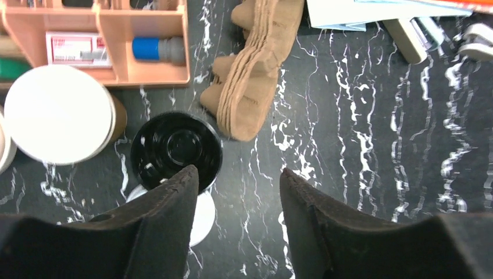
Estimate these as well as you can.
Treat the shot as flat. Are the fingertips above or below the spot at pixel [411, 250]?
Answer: above
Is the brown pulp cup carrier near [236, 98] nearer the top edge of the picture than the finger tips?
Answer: yes
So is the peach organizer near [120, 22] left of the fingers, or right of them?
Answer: left
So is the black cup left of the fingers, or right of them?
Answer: left
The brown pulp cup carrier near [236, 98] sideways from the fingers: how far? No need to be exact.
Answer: 3 mm left
